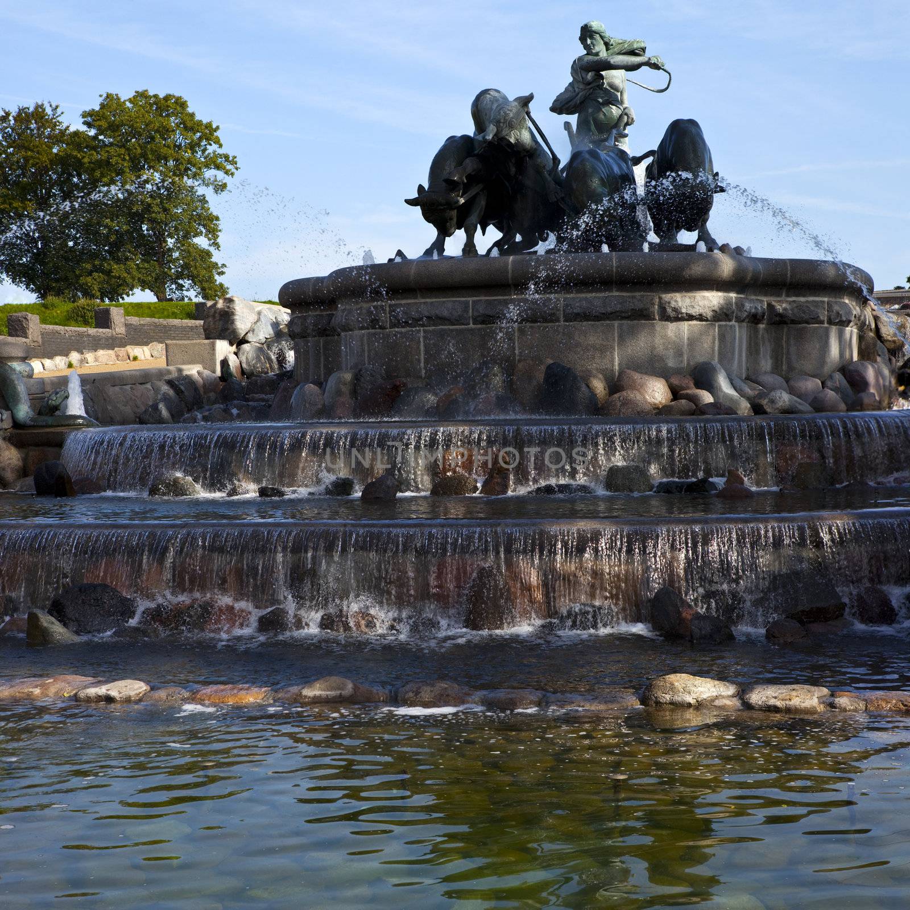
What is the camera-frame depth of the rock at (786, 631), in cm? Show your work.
Opposite edges: (765, 635), (806, 630)
Actual span across the view: about 24.6 cm
Span in pixels = sqrt((806 - 765)^2 + (635 - 630)^2) = 41 px
Focal length: about 1210 px
Distance from the camera = focal length * actual span / span in pixels = 1210 * 24.6 / 41 = 726.0 cm
